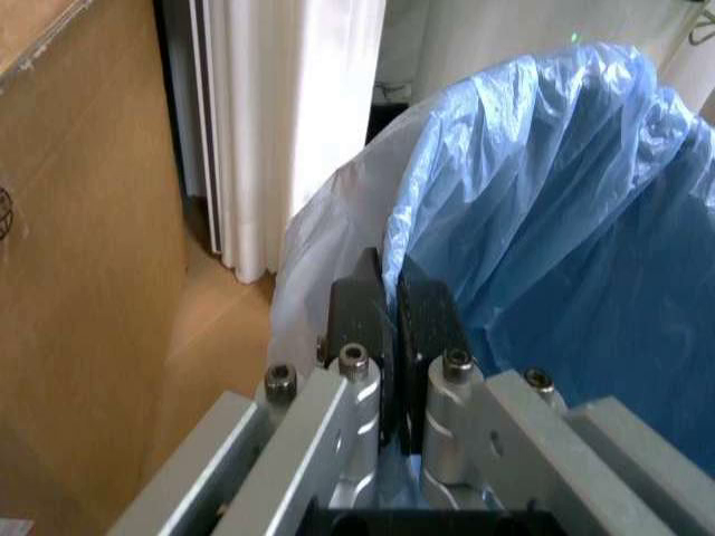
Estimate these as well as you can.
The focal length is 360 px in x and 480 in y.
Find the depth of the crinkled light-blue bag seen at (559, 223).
approx. 21.1 centimetres
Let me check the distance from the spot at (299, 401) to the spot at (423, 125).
approx. 9.7 centimetres
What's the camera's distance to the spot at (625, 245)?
approx. 21.3 centimetres
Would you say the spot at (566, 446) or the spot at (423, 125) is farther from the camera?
the spot at (423, 125)
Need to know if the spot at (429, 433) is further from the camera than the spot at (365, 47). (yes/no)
no
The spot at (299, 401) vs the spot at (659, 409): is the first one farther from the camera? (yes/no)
no
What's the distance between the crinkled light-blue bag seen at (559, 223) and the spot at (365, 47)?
approx. 35.3 centimetres
